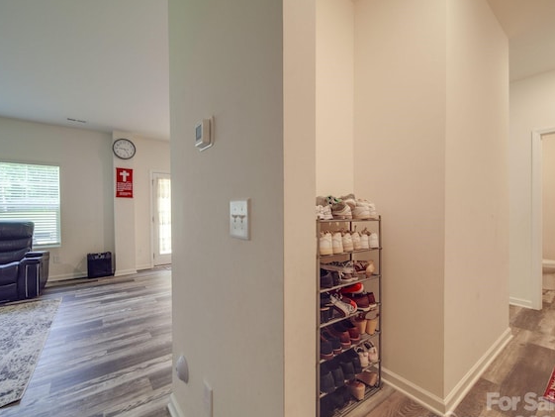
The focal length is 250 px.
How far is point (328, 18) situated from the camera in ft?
5.63

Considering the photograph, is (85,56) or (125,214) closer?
(85,56)

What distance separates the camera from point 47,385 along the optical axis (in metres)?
1.67

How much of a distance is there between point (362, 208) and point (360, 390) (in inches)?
42.7

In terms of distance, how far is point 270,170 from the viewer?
0.70 metres

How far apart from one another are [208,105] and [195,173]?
0.99 feet

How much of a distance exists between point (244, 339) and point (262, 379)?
0.13m

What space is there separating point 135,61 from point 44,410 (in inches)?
114

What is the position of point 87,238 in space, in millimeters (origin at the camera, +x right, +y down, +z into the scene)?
(-3457, 545, 4536)

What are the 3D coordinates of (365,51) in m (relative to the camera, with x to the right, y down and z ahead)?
(0.61, -1.10, 1.81)

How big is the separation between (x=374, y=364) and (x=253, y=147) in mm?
1629

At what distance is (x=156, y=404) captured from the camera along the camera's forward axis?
1.54 meters

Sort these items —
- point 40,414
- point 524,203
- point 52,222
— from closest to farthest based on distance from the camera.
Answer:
point 40,414, point 524,203, point 52,222

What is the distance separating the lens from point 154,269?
5060mm

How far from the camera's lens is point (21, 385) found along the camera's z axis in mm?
1657

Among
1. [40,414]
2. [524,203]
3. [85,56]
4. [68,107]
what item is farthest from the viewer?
[68,107]

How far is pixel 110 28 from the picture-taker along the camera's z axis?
2.09 metres

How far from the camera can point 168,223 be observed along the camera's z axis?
552cm

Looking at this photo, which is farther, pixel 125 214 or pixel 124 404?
pixel 125 214

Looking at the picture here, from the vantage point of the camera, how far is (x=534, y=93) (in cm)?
297

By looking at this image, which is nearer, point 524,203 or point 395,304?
point 395,304

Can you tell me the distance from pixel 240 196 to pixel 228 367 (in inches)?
25.0

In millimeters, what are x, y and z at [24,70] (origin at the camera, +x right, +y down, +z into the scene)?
(-2649, -1434, 2626)
